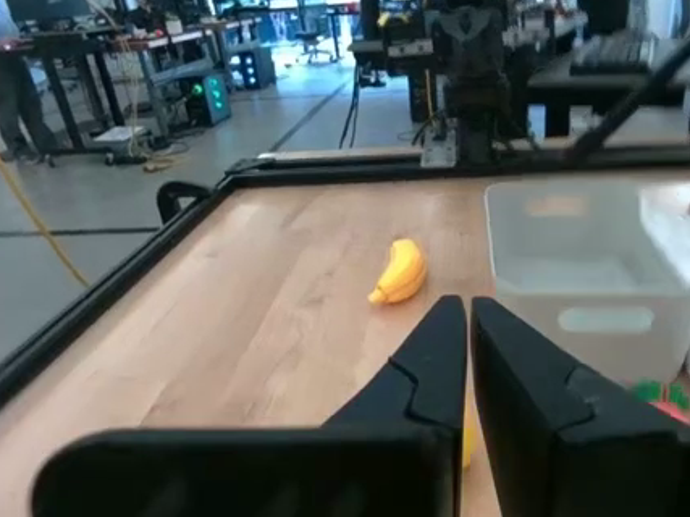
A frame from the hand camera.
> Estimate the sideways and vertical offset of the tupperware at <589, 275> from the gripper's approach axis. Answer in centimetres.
right by 14.0, down by 14.3
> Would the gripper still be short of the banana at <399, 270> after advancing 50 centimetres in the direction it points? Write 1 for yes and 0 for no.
0
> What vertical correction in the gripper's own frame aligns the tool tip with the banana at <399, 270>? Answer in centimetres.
down by 13.5
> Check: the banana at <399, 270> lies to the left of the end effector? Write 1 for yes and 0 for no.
1
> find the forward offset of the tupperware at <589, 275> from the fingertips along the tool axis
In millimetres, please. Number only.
339
